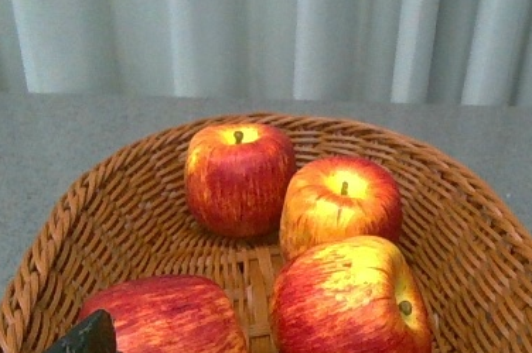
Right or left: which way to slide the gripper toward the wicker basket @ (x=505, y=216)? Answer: right
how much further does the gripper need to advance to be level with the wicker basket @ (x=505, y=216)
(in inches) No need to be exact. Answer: 7
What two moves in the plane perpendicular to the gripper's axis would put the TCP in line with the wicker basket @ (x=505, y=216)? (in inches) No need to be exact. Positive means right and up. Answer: [4, -3]
